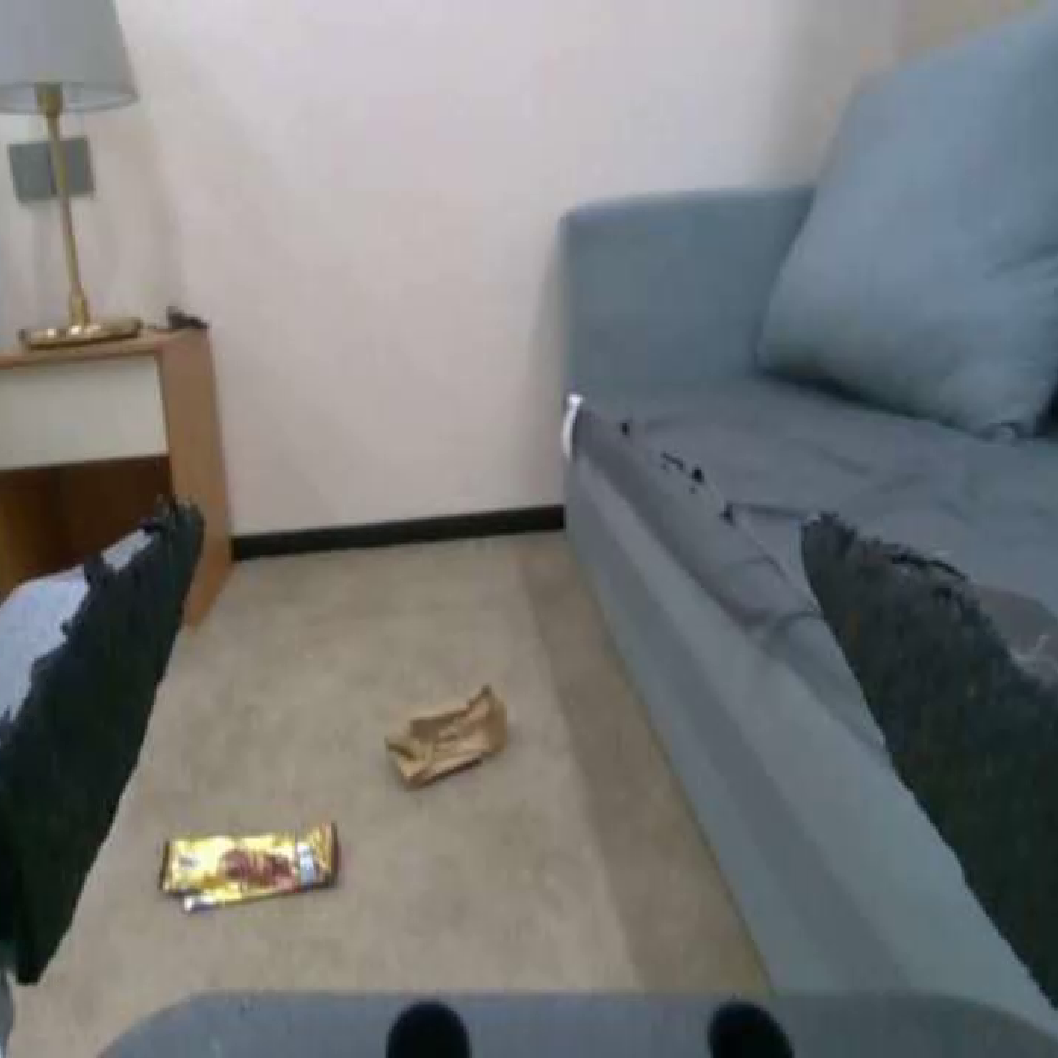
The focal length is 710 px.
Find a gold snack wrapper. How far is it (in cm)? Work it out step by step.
Position in the image: (213, 872)
Edges: (162, 877), (336, 859)
Span in the image = sqrt((336 - 162)^2 + (877 - 859)^2) = 175 px
True span ≈ 20.6 cm
Distance from the camera = focal length * true span / span in the image = 710 * 20.6 / 175 = 83.6 cm
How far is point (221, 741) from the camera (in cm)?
109.9
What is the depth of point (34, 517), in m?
1.521
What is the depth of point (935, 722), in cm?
9.1
